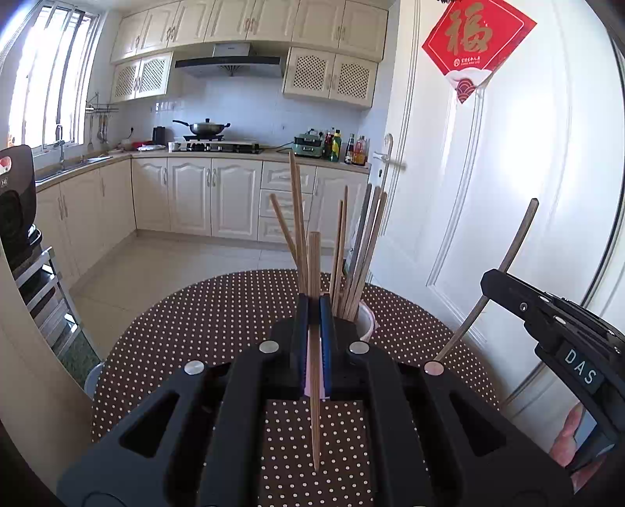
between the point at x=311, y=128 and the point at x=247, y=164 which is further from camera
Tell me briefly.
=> It's the point at x=311, y=128.
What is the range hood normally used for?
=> It draws away smoke and steam from cooking.
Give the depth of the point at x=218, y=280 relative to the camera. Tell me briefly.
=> Estimated at 0.42 m.
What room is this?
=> A kitchen.
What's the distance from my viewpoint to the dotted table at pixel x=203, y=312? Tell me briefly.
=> Approximately 0.34 m.
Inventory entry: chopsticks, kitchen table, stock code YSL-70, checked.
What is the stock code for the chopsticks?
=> YSL-70
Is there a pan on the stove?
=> Yes, there is.
